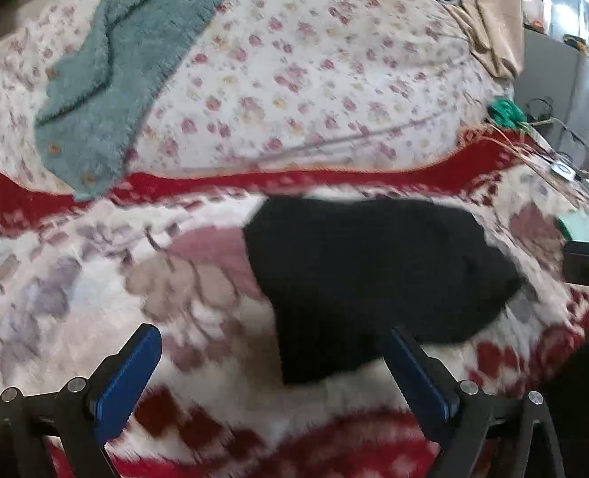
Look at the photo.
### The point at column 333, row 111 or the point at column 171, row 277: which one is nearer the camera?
the point at column 171, row 277

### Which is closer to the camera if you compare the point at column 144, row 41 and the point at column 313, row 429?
the point at column 313, row 429

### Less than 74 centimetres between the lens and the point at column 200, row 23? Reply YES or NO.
YES

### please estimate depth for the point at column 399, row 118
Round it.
52 centimetres

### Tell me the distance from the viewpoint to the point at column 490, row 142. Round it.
49 centimetres

